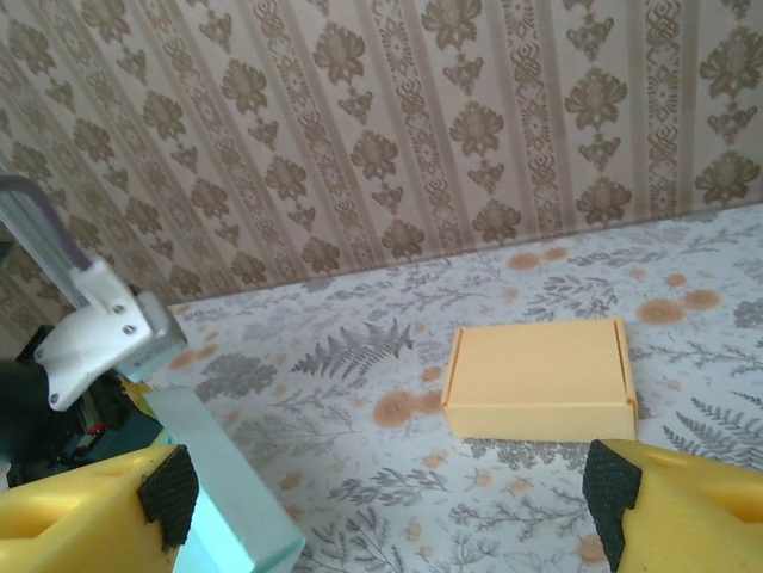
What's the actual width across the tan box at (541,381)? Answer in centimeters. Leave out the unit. 10.7
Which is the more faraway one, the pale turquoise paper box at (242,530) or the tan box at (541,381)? tan box
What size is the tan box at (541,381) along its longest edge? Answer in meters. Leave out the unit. 0.150
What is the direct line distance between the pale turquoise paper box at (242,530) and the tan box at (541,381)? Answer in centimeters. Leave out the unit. 25.2
